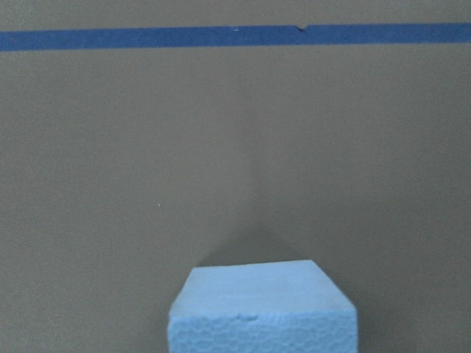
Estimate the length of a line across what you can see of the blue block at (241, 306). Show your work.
Real size ≈ 6.3 cm
Opposite edges: (171, 306), (353, 306)
Apparent size = 353 - 171 = 182 px
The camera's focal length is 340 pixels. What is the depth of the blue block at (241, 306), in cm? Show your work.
Distance = focal length × real size / apparent size = 340 × 6.3 / 182 = 11.8 cm
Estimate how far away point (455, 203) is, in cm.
17.4
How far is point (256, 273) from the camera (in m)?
0.158
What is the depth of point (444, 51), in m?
0.175
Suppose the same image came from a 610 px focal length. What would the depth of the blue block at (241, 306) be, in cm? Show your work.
Distance = focal length × real size / apparent size = 610 × 6.3 / 182 = 21.1 cm
